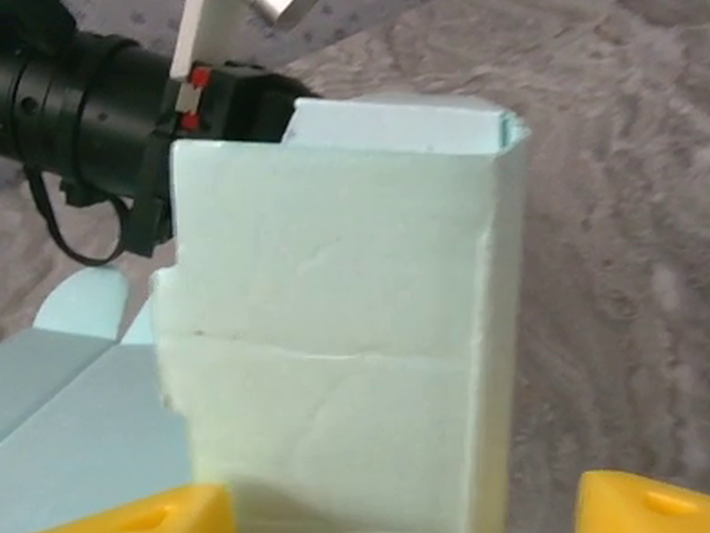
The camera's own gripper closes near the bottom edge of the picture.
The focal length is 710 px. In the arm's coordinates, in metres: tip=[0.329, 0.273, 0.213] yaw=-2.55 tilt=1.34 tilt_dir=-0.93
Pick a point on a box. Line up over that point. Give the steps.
Box: at (340, 333)
Where the gripper would land: (404, 510)
Error right in the image ≈ -0.001 m
Error up in the image ≈ 0.008 m
Image right, in the arm's axes = (cos(yaw), sin(yaw)) = (cos(-2.55), sin(-2.55)) = (-0.830, -0.558)
Image up, in the arm's axes = (-sin(yaw), cos(yaw)) = (0.558, -0.830)
Move = error right * image right + error up * image up = -0.001 * (-0.830, -0.558) + 0.008 * (0.558, -0.830) = (0.005, -0.006) m
Goal = tip + move = (0.329, 0.273) + (0.005, -0.006) = (0.334, 0.267) m
Distance to move = sqrt(0.005^2 + (-0.006)^2) = 0.008 m
Already lined up (within 0.02 m)? 0.008 < 0.02, so yes
